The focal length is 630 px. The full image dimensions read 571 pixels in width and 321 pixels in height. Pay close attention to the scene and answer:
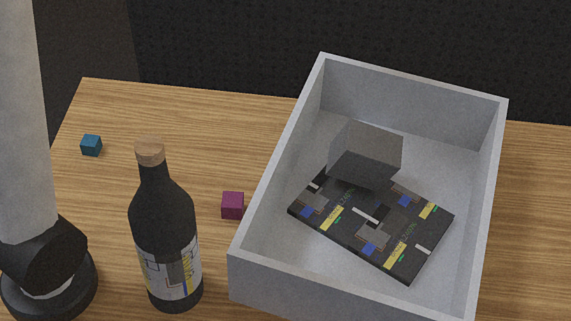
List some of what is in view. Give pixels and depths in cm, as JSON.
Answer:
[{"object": "box", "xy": [364, 155], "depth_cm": 89.8}, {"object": "book", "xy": [374, 222], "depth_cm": 93.7}, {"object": "cube", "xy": [90, 145], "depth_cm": 99.5}, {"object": "block", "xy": [232, 205], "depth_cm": 92.6}]

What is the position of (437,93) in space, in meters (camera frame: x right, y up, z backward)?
(0.237, 0.105, -0.987)

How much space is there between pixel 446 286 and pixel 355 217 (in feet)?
0.529

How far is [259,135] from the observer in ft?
3.470

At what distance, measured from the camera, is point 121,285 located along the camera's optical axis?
0.870m

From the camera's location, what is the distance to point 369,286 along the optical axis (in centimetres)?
88.2

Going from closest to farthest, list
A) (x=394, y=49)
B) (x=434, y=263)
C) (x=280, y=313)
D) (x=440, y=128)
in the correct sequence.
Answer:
(x=280, y=313), (x=434, y=263), (x=440, y=128), (x=394, y=49)

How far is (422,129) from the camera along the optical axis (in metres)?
1.054

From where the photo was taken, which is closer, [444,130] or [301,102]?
[301,102]

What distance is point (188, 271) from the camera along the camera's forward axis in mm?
780

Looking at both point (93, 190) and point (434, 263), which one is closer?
point (434, 263)

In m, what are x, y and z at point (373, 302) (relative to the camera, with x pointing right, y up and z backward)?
(0.103, -0.166, -0.743)

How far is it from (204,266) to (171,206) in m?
0.226

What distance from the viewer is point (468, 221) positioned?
935 millimetres

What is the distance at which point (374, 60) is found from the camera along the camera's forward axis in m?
1.422

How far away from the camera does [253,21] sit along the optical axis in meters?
1.372

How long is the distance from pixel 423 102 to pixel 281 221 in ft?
0.975

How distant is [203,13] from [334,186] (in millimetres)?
588
